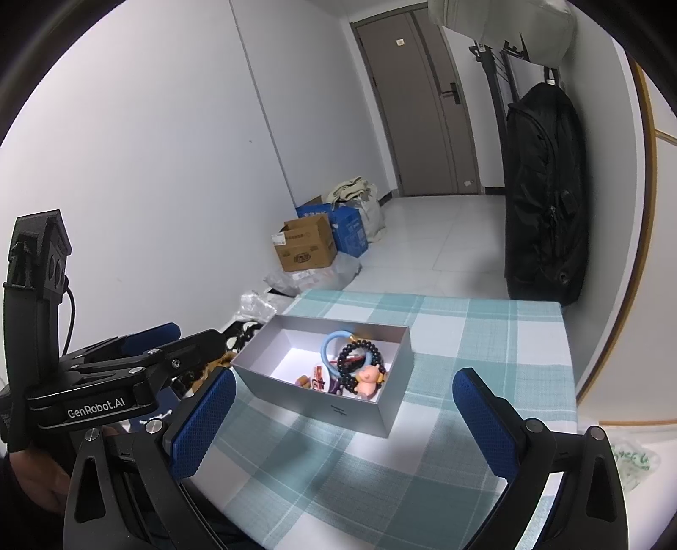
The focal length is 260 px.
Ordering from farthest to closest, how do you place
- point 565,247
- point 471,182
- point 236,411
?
1. point 471,182
2. point 565,247
3. point 236,411

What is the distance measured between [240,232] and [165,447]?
1245 mm

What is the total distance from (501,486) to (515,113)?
0.525 m

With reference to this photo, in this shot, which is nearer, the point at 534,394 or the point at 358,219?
the point at 534,394

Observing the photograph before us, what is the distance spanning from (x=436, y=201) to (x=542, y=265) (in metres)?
2.035

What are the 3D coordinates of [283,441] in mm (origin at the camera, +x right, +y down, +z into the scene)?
(-65, 157, 239)

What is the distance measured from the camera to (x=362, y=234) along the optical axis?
61.06 inches

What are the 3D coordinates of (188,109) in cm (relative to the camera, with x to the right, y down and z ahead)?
(-69.3, -80.8, 77.6)

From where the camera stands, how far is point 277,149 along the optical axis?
1.270 meters

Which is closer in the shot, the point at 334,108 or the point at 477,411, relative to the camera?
the point at 477,411

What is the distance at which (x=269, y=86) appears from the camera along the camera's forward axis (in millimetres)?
1111

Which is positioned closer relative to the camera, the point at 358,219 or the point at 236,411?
the point at 236,411

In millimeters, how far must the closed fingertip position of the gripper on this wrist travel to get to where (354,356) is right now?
189

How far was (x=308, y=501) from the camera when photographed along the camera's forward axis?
175mm

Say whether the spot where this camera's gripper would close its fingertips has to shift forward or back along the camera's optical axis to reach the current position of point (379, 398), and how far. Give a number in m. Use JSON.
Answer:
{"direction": "forward", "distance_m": 0.061}

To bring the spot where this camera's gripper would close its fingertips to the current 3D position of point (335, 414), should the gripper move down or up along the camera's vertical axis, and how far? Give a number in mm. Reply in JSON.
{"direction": "down", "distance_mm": 76}

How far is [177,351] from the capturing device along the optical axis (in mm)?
116

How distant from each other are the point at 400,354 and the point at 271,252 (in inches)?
47.83

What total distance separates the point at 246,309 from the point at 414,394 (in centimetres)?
106.4

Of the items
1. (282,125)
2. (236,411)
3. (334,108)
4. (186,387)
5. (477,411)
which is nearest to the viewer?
(477,411)

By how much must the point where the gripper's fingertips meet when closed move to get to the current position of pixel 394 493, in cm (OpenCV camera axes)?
(3.9, 13.1, 3.9)

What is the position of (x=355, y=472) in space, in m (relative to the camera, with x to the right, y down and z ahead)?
(0.009, 0.161, 0.194)

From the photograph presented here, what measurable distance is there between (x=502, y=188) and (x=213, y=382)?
256.9 centimetres

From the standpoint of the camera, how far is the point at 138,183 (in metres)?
0.696

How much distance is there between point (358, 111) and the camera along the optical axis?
1899 mm

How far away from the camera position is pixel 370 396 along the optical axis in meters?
0.264

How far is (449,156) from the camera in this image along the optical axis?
2.036 metres
